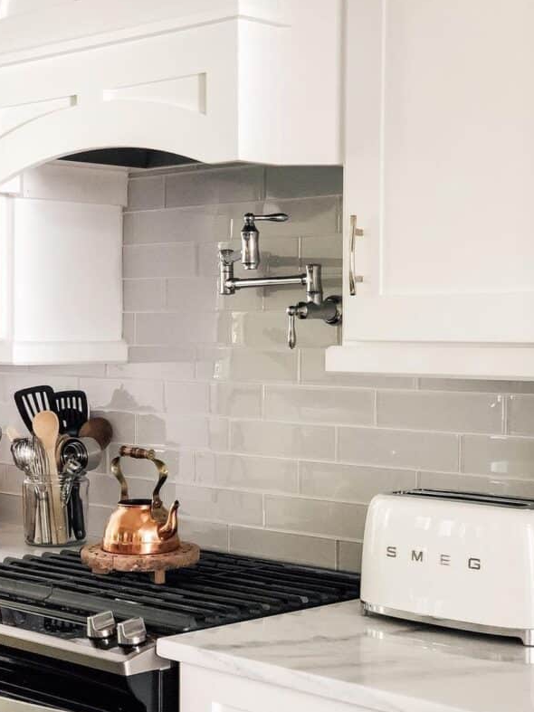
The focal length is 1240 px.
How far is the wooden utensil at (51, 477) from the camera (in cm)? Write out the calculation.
Endpoints: (48, 411), (51, 546)
Physical size ≈ 32.4 cm
Size in pixels = √((51 - 48)² + (546 - 411)²) = 135 px
Depth = focal length · physical size / size in pixels = 1240 · 32.4 / 135 = 297.6 cm
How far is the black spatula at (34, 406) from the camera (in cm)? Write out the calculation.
Endpoints: (15, 391), (32, 432)
Physical size ≈ 10.8 cm
Size in pixels = √((32 - 15)² + (432 - 391)²) = 44 px
Depth = focal length · physical size / size in pixels = 1240 · 10.8 / 44 = 304.4 cm
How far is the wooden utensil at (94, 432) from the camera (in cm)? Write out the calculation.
Endpoints: (83, 423), (112, 439)
Physical size ≈ 8.1 cm
Size in pixels = √((112 - 83)² + (439 - 423)²) = 33 px
Depth = focal length · physical size / size in pixels = 1240 · 8.1 / 33 = 304.4 cm
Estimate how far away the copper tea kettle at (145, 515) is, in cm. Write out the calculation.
Endpoints: (140, 447), (140, 556)
Physical size ≈ 22.1 cm
Size in pixels = 556 - 447 = 109 px
Depth = focal length · physical size / size in pixels = 1240 · 22.1 / 109 = 251.4 cm
